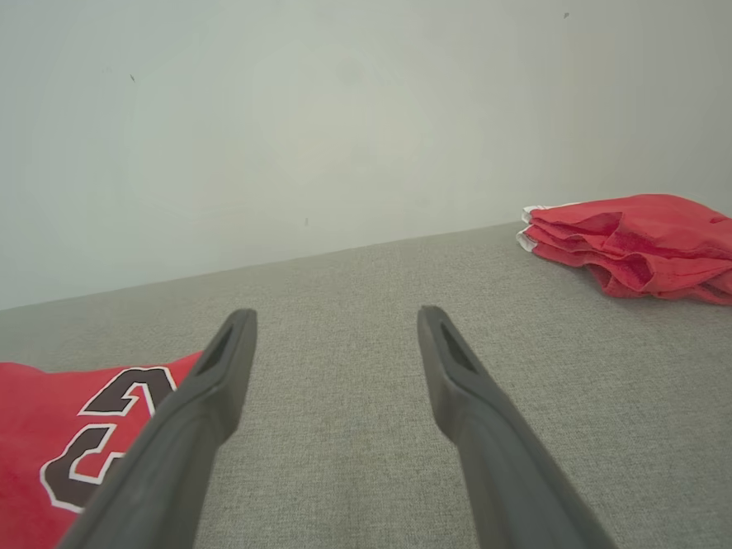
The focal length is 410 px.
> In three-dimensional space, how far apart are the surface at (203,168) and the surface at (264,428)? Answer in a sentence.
The distance is about 48.7 centimeters.
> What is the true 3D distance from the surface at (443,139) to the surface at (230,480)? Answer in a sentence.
My estimate is 52.5 centimeters.
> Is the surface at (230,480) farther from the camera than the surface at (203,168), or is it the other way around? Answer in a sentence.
The surface at (203,168) is deeper.
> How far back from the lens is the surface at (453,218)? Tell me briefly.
Looks like 64.0 centimeters.
